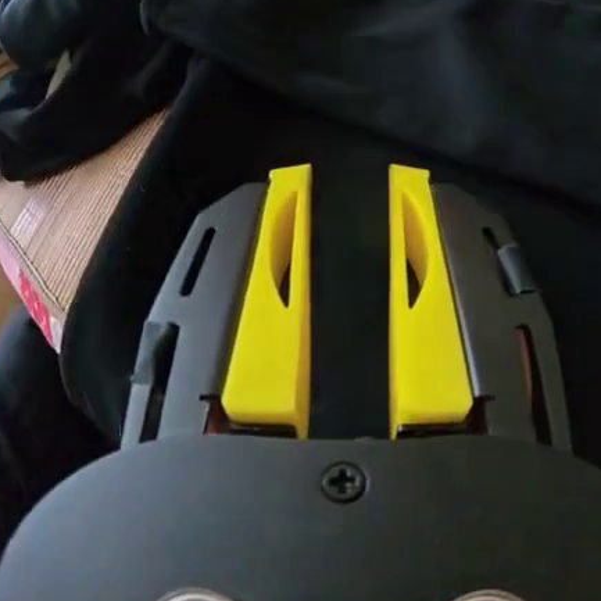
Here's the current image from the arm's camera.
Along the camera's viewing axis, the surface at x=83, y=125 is 34.8cm out.
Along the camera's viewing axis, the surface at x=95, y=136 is 35.2cm out.
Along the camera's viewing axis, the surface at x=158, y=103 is 32.0cm out.
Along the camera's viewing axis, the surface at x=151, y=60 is 30.5cm out.
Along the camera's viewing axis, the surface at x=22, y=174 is 41.5cm out.
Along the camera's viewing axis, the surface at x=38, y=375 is 35.5cm out.
